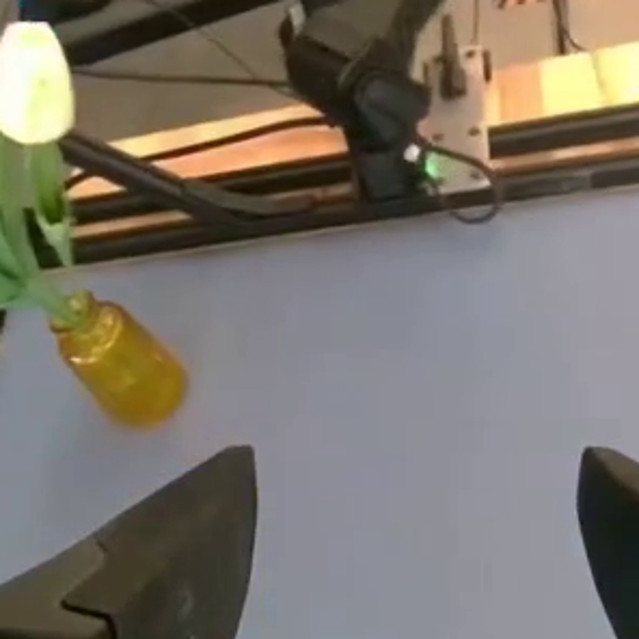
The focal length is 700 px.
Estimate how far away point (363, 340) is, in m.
0.54
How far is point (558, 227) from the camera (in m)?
0.55
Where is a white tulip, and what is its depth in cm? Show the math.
Pixel: (31, 106)
Edges: (16, 22), (36, 143)
Size in pixels = sqrt((36 - 16)^2 + (143 - 22)^2) = 123 px
Physical size ≈ 4.5 cm
Depth = focal length * physical size / size in pixels = 700 * 4.5 / 123 = 25.6 cm
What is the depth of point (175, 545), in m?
0.07
